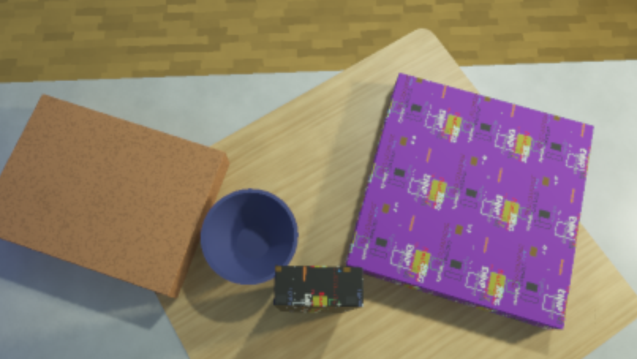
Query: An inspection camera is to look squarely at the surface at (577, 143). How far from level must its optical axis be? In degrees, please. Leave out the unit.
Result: 90
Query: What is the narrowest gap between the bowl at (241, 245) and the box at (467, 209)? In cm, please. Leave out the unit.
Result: 5.7
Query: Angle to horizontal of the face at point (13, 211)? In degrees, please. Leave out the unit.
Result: 0
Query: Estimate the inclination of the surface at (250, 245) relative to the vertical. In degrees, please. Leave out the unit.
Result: 90
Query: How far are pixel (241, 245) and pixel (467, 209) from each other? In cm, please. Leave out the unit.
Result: 25.7
